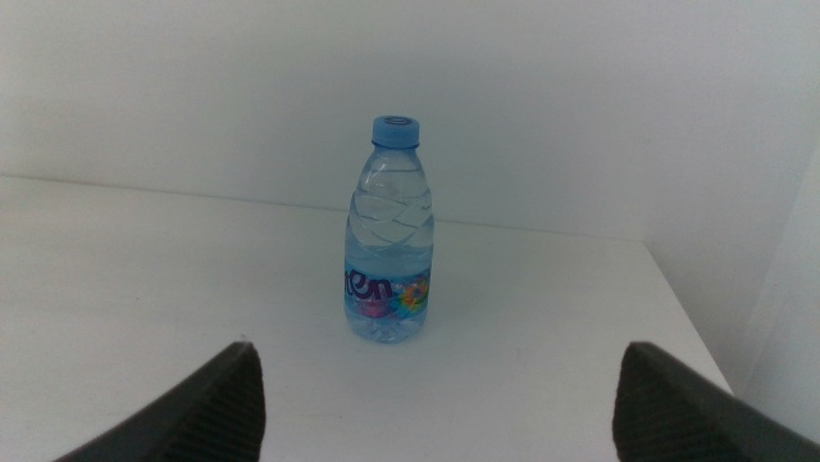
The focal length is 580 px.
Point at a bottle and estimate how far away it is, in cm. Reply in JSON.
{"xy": [388, 236], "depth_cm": 40.0}
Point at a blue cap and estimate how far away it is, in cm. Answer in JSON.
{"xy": [393, 127], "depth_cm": 37.9}
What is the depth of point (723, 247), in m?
0.656
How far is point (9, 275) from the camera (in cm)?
47.8
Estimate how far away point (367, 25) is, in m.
0.587
